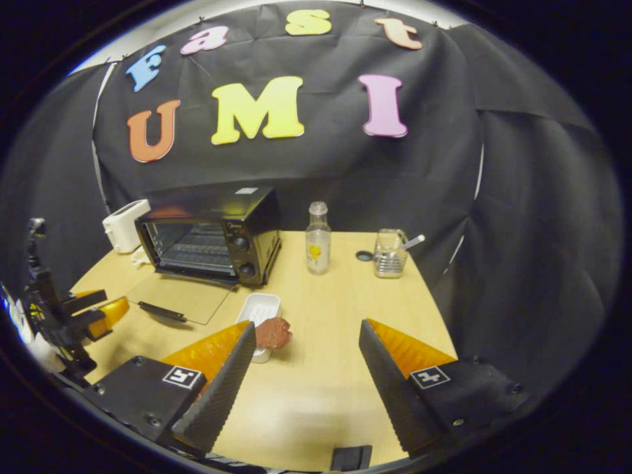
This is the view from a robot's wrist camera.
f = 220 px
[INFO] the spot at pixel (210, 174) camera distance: 0.733 metres
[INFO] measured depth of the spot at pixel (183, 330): 0.329 metres
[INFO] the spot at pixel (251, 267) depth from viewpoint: 0.440 metres
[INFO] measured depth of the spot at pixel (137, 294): 0.400 metres
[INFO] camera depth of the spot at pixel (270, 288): 0.469 metres
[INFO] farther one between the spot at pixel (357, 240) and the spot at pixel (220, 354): the spot at pixel (357, 240)
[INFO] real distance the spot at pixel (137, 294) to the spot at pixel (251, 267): 0.356 metres
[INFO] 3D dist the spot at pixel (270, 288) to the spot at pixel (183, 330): 0.227 metres
